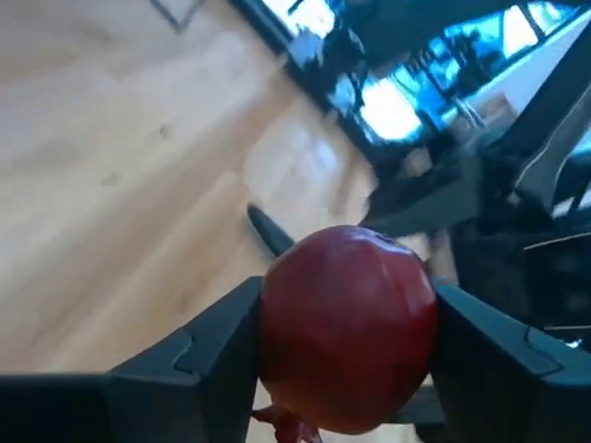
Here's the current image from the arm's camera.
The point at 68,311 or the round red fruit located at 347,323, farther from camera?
point at 68,311
